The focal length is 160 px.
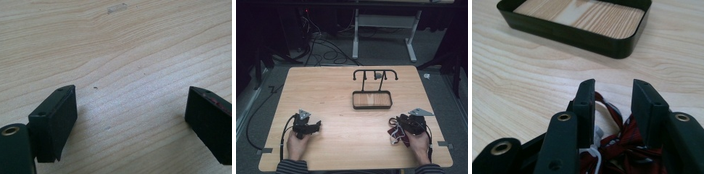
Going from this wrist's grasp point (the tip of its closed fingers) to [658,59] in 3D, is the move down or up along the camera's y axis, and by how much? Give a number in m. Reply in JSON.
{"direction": "up", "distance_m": 0.039}

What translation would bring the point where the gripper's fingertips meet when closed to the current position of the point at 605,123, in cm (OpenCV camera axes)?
(-0.2, 2.8, 3.5)

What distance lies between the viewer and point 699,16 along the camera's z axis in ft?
0.698

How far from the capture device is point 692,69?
0.165 meters

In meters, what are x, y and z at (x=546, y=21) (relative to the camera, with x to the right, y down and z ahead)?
(-0.049, -0.079, 0.193)

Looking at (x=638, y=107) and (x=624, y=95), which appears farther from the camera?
(x=624, y=95)

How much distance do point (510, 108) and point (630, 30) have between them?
167 mm

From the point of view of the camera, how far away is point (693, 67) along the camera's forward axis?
0.167 m

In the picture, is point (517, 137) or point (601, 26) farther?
point (601, 26)

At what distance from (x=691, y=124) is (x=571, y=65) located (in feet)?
0.487

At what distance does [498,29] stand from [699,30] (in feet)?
0.948

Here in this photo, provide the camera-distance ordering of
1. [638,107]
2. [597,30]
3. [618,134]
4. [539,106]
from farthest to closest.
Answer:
[597,30], [539,106], [618,134], [638,107]

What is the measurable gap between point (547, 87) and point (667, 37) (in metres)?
0.162

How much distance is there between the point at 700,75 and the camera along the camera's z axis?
16.0 centimetres

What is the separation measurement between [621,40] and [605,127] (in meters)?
0.088

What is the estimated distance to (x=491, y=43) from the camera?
0.755ft

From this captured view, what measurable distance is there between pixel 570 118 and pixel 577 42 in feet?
0.471

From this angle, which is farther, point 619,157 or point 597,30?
point 597,30

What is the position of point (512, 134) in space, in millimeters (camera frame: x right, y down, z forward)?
(-69, 44, 151)

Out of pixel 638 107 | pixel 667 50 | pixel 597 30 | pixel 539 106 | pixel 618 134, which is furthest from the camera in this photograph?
pixel 597 30

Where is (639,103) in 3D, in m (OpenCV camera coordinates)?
(0.029, 0.009, 0.089)

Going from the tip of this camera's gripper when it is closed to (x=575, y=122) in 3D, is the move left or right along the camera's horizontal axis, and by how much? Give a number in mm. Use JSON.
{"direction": "left", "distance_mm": 23}

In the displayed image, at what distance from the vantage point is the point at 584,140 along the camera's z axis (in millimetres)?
77

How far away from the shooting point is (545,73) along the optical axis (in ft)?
0.617

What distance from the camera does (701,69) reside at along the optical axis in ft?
0.537

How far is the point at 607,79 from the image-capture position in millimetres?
172

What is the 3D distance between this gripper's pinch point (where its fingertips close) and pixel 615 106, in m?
0.044
